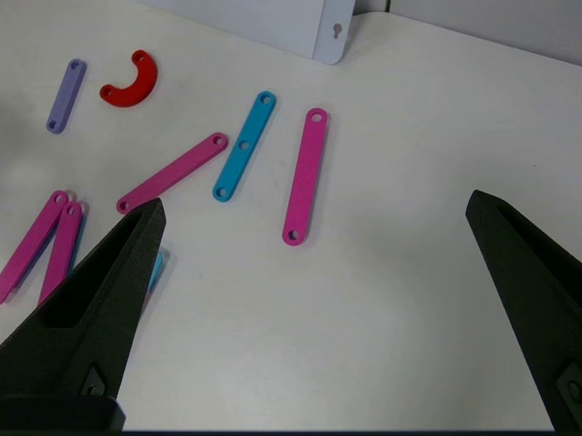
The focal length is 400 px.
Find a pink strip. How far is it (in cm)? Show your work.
Position in the image: (203, 152)
Opposite edges: (119, 211), (225, 136)
Apparent size = √((225 − 119)² + (211 − 136)²) = 130 px
True size ≈ 13.1 cm
Depth = focal length × true size / apparent size = 400 × 13.1 / 130 = 40.3 cm
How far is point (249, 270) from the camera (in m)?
0.363
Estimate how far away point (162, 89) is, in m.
0.420
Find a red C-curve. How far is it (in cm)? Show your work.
Position in the image: (125, 97)
Opposite edges: (112, 104), (153, 60)
Apparent size = √((153 − 112)² + (104 − 60)²) = 60 px
True size ≈ 6.5 cm
Depth = focal length × true size / apparent size = 400 × 6.5 / 60 = 43.3 cm
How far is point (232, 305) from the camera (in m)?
0.358
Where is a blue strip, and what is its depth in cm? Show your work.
Position in the image: (230, 176)
Opposite edges: (219, 201), (269, 92)
Apparent size = √((269 − 219)² + (201 − 92)²) = 120 px
True size ≈ 12.0 cm
Depth = focal length × true size / apparent size = 400 × 12.0 / 120 = 40.0 cm
